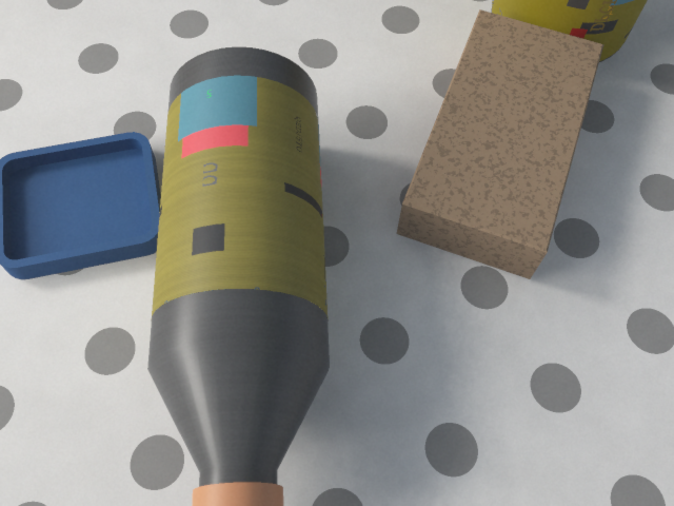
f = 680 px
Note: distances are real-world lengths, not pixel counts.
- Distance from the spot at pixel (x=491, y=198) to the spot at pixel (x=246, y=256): 113 mm
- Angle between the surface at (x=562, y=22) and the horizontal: 90 deg
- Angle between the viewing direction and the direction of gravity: 27 deg
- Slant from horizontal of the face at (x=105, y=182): 0 deg
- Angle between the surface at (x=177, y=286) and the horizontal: 35 deg
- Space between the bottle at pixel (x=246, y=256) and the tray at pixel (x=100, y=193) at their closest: 11 mm
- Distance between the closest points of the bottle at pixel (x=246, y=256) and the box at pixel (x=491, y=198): 34 mm
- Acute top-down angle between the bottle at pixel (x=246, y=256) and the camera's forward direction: 5 deg
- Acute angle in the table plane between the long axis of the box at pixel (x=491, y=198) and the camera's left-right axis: 69 deg
